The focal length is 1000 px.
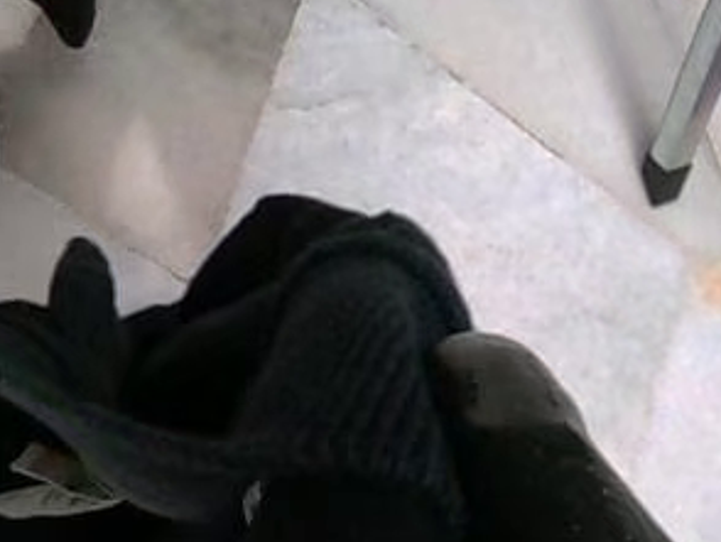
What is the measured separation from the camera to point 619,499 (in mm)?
66

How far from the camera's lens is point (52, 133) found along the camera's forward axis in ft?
1.93

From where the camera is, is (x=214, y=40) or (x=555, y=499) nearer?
(x=555, y=499)

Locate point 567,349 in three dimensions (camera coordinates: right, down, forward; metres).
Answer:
(0.133, 0.052, 0.663)

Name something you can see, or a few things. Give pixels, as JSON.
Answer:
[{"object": "bunched black cloth", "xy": [202, 413]}]

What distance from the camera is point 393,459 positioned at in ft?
0.21

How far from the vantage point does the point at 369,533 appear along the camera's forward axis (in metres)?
0.06

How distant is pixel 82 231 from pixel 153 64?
112mm

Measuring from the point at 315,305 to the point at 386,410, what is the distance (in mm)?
17

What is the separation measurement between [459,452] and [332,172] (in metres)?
0.57

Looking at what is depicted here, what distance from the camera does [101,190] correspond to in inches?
23.33

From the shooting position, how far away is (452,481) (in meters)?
0.07

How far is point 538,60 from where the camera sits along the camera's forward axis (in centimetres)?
67.9

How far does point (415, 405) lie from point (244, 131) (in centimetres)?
56.4

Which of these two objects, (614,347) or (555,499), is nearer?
(555,499)

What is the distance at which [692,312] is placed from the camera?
69.1cm

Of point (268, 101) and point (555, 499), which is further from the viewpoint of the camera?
point (268, 101)

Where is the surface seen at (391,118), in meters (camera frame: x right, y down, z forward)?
(0.018, -0.096, 0.647)
